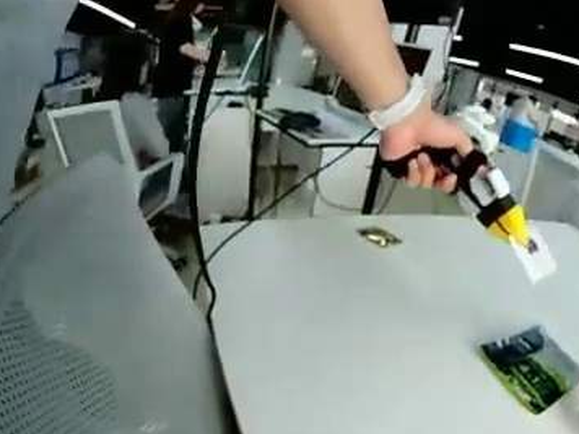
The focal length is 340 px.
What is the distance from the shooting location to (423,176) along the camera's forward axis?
1.164 ft

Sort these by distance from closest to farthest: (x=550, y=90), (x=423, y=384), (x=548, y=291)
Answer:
(x=423, y=384) → (x=548, y=291) → (x=550, y=90)

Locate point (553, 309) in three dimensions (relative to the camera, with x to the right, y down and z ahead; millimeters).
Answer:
(433, 135, 431)

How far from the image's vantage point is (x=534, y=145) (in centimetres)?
103.2

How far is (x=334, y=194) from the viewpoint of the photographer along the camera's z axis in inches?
85.71

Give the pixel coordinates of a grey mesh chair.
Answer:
(60,431)

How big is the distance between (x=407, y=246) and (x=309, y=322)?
27.3 centimetres

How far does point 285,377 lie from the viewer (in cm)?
30.0

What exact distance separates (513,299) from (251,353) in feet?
1.34

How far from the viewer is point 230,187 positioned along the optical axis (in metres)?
1.94

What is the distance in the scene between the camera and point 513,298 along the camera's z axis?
0.45m

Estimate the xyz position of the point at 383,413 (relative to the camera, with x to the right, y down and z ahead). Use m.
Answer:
(0.079, 0.175, 0.263)

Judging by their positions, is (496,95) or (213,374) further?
(496,95)

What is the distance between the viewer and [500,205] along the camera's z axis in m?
0.32

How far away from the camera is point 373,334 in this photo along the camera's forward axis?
361 millimetres

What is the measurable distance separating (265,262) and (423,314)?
0.742ft

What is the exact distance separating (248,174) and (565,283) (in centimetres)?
164.5

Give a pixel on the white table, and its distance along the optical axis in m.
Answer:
(370,366), 0.317 m

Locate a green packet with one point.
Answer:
(524, 366)

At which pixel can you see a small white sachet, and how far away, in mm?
[537,259], 312 mm

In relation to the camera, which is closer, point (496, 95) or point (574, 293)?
point (574, 293)
